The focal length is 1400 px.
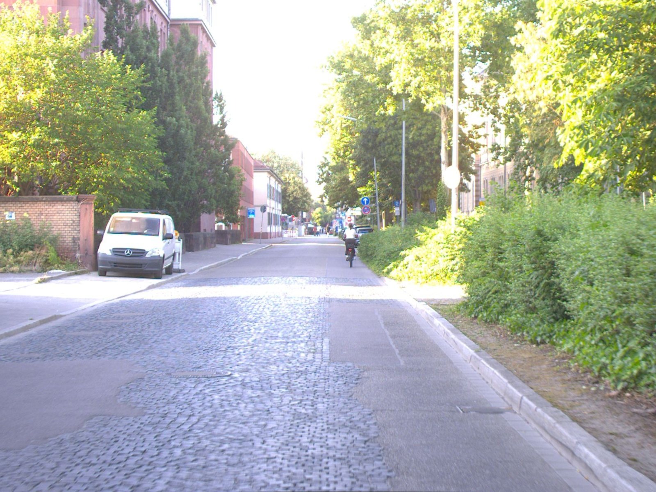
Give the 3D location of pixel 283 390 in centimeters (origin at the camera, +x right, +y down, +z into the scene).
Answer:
(-44, 143, 1405)

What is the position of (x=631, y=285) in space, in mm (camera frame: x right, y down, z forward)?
(2846, 368, 13147)

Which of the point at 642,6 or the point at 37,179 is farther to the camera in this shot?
the point at 37,179

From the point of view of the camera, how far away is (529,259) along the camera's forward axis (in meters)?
19.2

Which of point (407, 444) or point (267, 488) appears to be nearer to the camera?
point (267, 488)

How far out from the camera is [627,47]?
80.9 feet

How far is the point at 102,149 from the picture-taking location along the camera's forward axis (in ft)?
143

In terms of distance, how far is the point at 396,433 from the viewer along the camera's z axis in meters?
11.2

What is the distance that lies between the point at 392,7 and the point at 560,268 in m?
38.3

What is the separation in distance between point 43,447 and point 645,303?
17.5 feet

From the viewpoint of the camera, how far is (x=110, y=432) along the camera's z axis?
11166 millimetres

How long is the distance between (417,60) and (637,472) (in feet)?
143

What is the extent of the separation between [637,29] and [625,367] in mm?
13209

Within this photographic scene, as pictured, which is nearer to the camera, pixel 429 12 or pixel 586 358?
pixel 586 358

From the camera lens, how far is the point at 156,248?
133ft

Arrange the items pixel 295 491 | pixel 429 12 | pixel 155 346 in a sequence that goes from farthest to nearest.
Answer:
1. pixel 429 12
2. pixel 155 346
3. pixel 295 491

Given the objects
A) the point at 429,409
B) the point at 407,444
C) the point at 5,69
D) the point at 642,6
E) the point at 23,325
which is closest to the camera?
the point at 407,444

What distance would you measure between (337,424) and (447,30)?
143 ft

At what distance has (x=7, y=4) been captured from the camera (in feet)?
179

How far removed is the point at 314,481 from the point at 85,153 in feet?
116

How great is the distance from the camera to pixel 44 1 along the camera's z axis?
54.6 meters

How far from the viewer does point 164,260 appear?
132 feet

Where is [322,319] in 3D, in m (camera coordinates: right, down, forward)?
(-0.09, 1.29, 24.72)
